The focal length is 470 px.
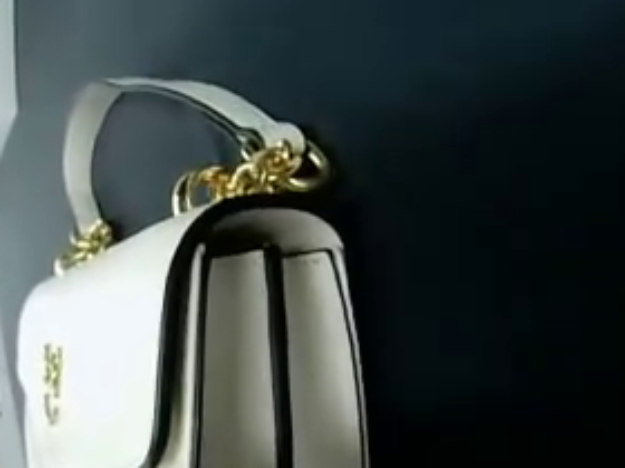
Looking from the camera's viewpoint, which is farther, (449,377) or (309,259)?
(309,259)

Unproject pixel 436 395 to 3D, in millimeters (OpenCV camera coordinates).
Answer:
(31, 36, 105)

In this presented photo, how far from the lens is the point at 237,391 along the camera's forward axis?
0.114m

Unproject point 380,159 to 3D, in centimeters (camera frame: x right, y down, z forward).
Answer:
(1.8, -1.9, 11.8)

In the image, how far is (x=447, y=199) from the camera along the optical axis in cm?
10.5

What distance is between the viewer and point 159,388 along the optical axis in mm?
101

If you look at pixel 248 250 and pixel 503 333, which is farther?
pixel 248 250

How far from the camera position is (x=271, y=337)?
0.118m

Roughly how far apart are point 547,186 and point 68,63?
0.325 metres

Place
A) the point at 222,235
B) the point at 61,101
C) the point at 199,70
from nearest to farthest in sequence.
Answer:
the point at 222,235
the point at 199,70
the point at 61,101

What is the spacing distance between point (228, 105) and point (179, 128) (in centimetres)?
4.1

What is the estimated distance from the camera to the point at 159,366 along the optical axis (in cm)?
10.2

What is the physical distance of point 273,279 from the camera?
123mm

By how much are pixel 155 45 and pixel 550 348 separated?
19.6 cm

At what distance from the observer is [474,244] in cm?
10.0

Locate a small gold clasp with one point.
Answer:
[47, 366]

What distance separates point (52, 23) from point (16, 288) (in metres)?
0.313

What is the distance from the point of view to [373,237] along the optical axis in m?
0.120
